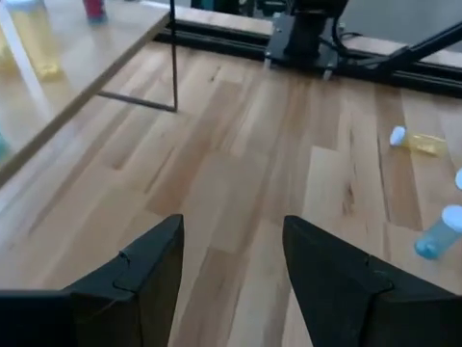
To measure how far the white cap near (460, 220) is from the gripper, holding the tape's zero end at the white cap near (460, 220), which way would the tape run as seen from the camera, right or left?
left
Sorting objects by depth in ascending order, with depth measured from the camera, which comes last, the small yellow bottle near (425, 144) or the white cap near (460, 220)?
the small yellow bottle
If fog creeps into the image from the top edge, which of the white cap near (460, 220) or the small yellow bottle near (425, 144) is swallowed first?
the small yellow bottle
If the white cap near (460, 220) and the small yellow bottle near (425, 144) swapped places, would the white cap near (460, 220) look smaller to the camera afterward?
yes
